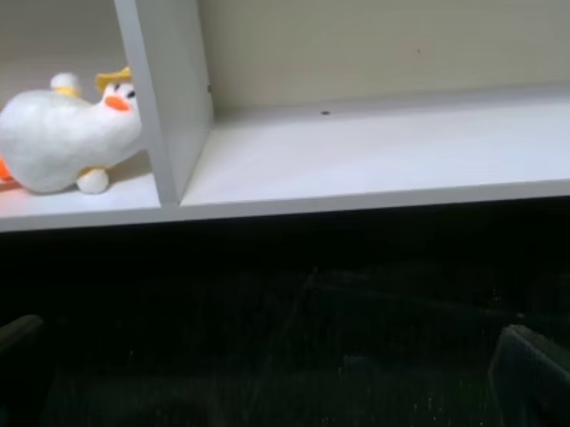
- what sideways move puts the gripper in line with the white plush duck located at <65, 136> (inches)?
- Left: 5.9 inches.
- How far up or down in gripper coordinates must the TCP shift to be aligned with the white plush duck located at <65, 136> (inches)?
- Down: 2.0 inches.
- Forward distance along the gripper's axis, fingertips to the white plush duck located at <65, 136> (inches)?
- 9.0 inches.
